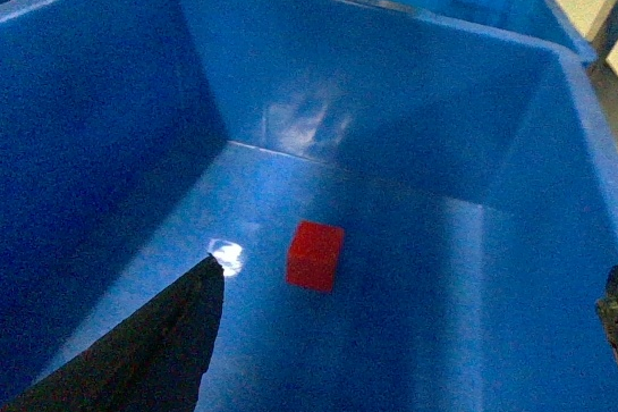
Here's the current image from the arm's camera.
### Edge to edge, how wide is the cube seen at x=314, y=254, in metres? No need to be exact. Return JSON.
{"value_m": 0.04}

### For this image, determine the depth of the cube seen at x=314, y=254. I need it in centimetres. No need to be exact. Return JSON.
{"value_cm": 33}

